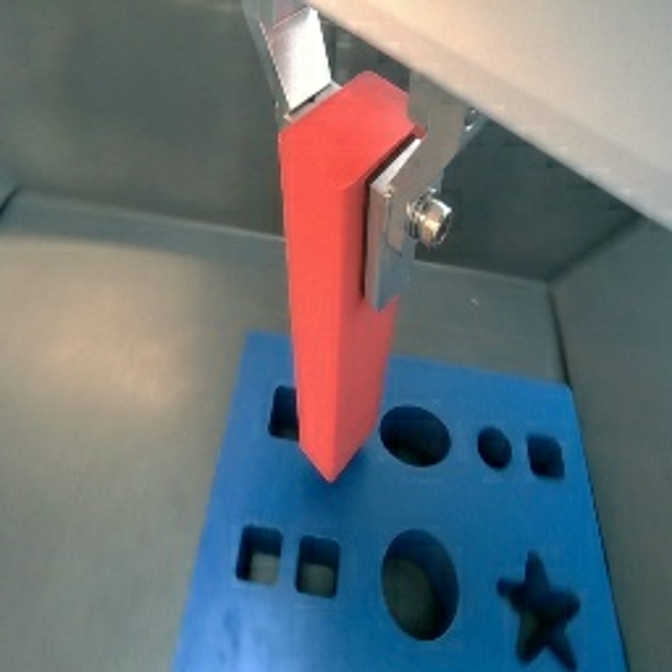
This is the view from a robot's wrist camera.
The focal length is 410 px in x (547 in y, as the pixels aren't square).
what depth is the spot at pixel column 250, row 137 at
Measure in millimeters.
354 mm.

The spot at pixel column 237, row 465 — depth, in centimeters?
24.6 cm.

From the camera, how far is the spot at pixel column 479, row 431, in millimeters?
266 mm.

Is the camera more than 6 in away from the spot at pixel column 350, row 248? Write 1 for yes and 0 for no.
0

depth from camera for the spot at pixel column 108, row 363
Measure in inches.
13.0 in.

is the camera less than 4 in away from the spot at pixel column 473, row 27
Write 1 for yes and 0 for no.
1

